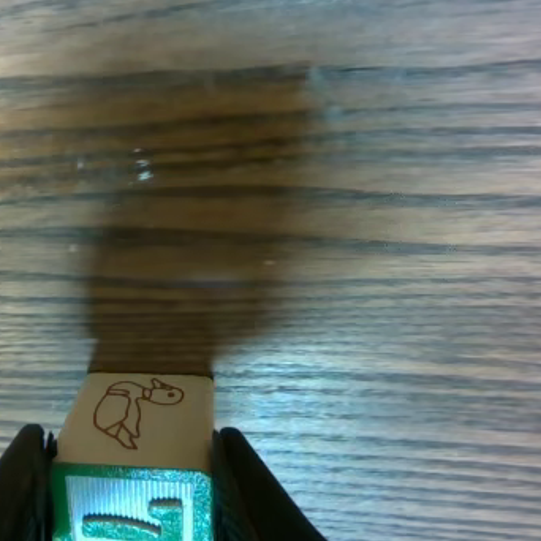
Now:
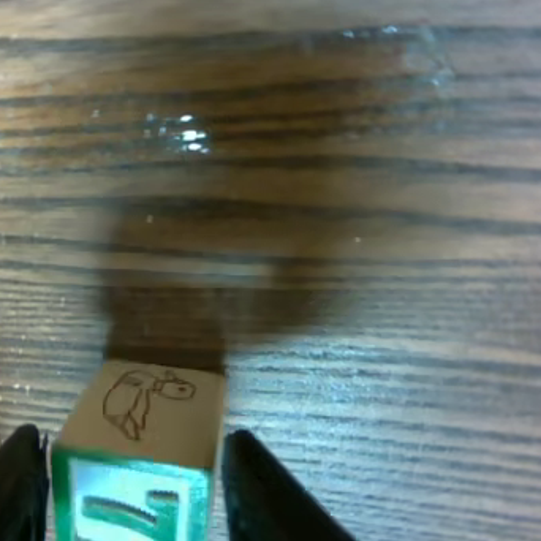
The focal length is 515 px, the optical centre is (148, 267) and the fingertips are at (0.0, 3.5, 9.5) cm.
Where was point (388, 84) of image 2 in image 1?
[284, 119]
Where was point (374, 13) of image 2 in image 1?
[267, 55]
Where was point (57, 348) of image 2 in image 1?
out of view
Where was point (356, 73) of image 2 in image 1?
[255, 109]
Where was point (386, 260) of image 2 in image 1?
[302, 278]
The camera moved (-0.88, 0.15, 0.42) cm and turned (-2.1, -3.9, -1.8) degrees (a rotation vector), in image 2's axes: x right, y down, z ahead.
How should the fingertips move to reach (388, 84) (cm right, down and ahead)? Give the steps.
Same point in image 1: (284, 119)
Lens distortion: small
With the camera's turn undone = (284, 119) rotated by (2.1, 3.9, 1.8) degrees = (329, 100)
Parallax in x = 329 - 388 = -59 px
Pixels from centre = 329 - 148 = 181 px
Depth = (focal length × move right - pixels from centre × move ahead) / parallax = (515 × (-0.88) - 181 × 0.42) / (-59) = (-453.2 - 76.02) / (-59) = -529.22 / (-59) = 9.0 cm
Right of the camera = (x - centre x) × depth / focal length = (388 - 148) × 9.0 / 515 = 4.2 cm
Down from the camera = (y - centre y) × depth / focal length = (84 - 267) × 9.0 / 515 = -3.2 cm
From the fingertips = (right, down, depth) - fingertips = (4.2, -3.2, 9.0) - (0.0, 3.5, 9.5) = (4.2, -6.7, -0.5) cm
Between the fingers? no
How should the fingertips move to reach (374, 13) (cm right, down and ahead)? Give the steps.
Same point in image 1: (267, 55)
Lens distortion: small
With the camera's turn undone = (267, 55) rotated by (2.1, 3.9, 1.8) degrees = (314, 33)
Parallax in x = 314 - 374 = -60 px
Pixels from centre = 314 - 148 = 166 px
Depth = (focal length × move right - pixels from centre × move ahead) / parallax = (515 × (-0.88) - 166 × 0.42) / (-60) = (-453.2 - 69.72) / (-60) = -522.92 / (-60) = 8.7 cm
Right of the camera = (x - centre x) × depth / focal length = (374 - 148) × 8.7 / 515 = 3.8 cm
Down from the camera = (y - centre y) × depth / focal length = (13 - 267) × 8.7 / 515 = -4.3 cm
From the fingertips = (right, down, depth) - fingertips = (3.8, -4.3, 8.7) - (0.0, 3.5, 9.5) = (3.8, -7.8, -0.8) cm
Between the fingers? no
